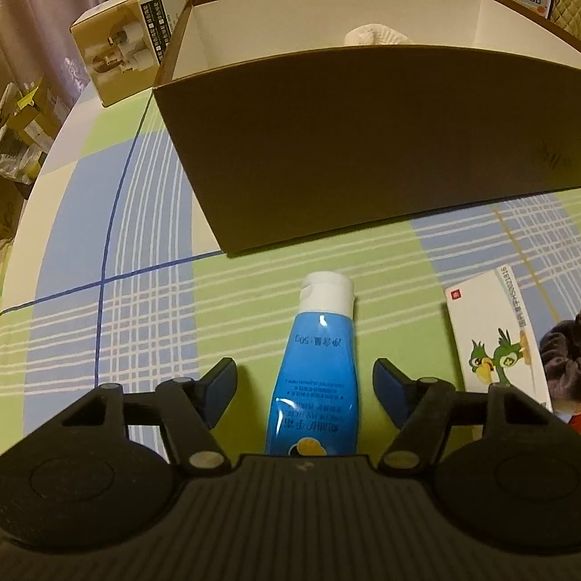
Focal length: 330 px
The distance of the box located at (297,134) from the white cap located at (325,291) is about 76 mm.
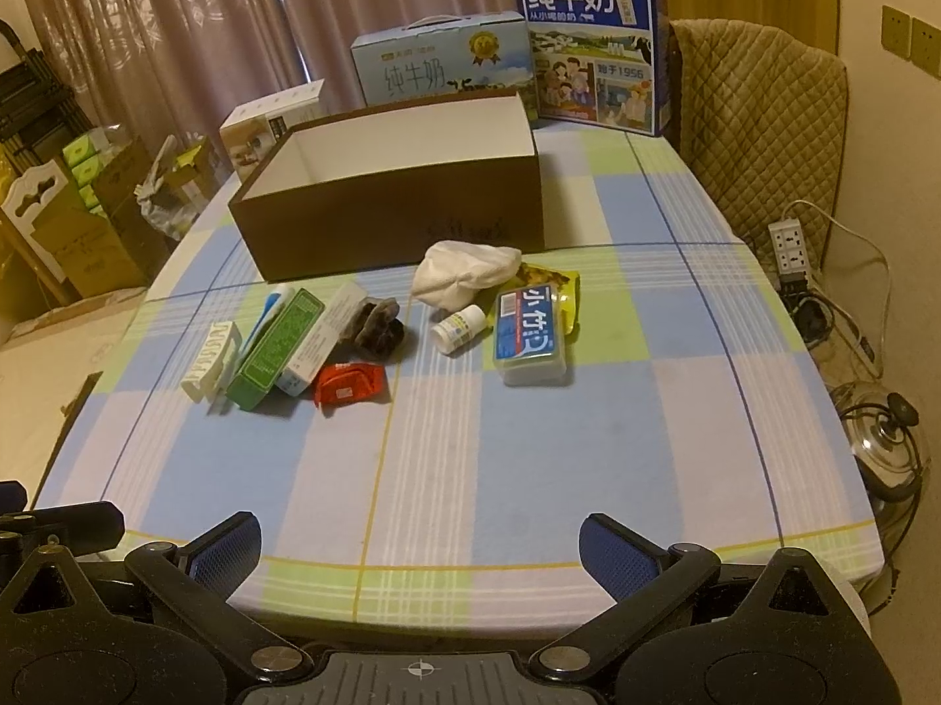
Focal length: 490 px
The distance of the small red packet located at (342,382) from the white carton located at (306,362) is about 39 mm.
